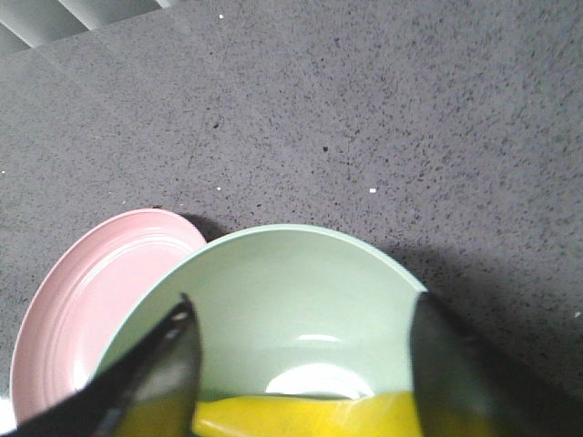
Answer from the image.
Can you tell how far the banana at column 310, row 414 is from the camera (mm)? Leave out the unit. 230
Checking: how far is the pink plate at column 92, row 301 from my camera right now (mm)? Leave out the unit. 395
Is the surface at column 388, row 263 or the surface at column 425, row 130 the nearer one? surface at column 388, row 263
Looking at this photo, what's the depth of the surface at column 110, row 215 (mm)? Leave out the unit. 448
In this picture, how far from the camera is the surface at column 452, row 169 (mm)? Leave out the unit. 302
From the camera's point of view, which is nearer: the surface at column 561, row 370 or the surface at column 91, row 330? surface at column 561, row 370
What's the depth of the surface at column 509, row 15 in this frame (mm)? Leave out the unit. 338
